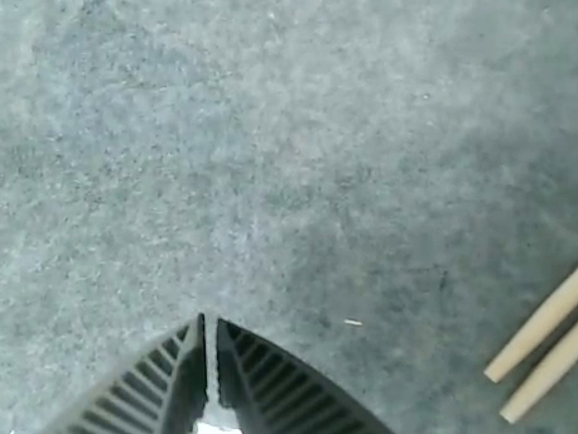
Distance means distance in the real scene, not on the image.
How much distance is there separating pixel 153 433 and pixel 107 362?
8.9 centimetres

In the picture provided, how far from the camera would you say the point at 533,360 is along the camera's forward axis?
0.146 m

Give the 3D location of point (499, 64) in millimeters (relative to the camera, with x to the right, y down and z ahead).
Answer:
(56, -40, 158)

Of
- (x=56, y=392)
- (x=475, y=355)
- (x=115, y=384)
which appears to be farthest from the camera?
(x=56, y=392)

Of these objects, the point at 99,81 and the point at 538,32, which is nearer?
the point at 538,32

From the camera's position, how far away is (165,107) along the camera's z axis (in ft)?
0.577

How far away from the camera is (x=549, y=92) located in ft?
0.508

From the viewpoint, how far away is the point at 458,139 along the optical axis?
15.8 cm

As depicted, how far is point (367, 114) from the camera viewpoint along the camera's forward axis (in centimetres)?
16.3

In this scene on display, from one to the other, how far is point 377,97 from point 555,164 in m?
0.049

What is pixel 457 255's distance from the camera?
15.3 cm

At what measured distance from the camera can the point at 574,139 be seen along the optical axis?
15.2cm

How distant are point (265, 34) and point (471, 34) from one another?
0.058 metres

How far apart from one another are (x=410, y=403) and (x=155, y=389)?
0.077 m

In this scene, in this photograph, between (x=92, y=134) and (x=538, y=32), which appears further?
(x=92, y=134)

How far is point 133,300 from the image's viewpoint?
0.170 metres

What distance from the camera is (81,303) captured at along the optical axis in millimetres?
173

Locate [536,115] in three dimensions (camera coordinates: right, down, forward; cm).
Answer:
(6.4, -2.6, 15.5)

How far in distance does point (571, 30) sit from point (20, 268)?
17.4 centimetres

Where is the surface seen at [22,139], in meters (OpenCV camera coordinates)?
(-0.088, -0.026, 0.185)

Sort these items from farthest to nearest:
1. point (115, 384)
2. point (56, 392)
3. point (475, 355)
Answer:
point (56, 392) → point (475, 355) → point (115, 384)
